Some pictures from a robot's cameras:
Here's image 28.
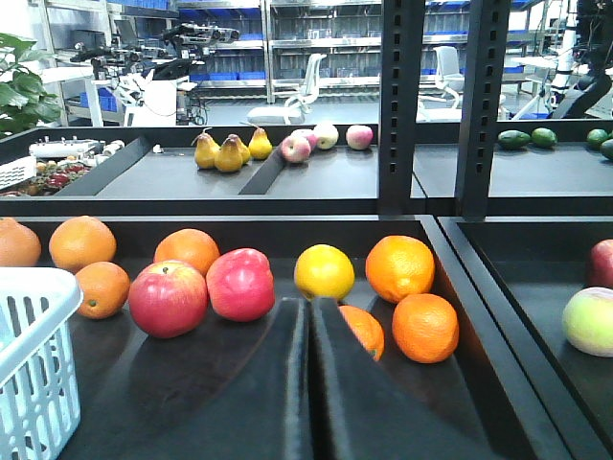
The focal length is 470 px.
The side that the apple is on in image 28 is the left.
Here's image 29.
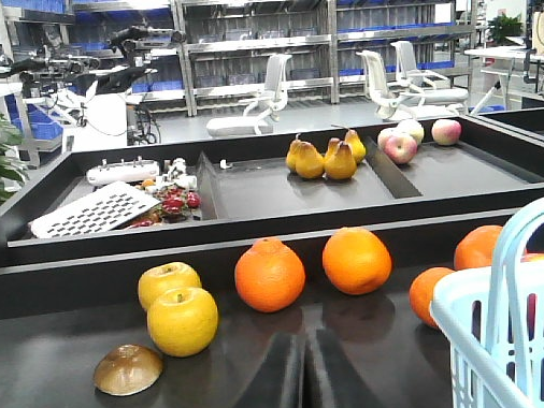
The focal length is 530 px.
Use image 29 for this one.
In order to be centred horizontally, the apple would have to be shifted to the left.
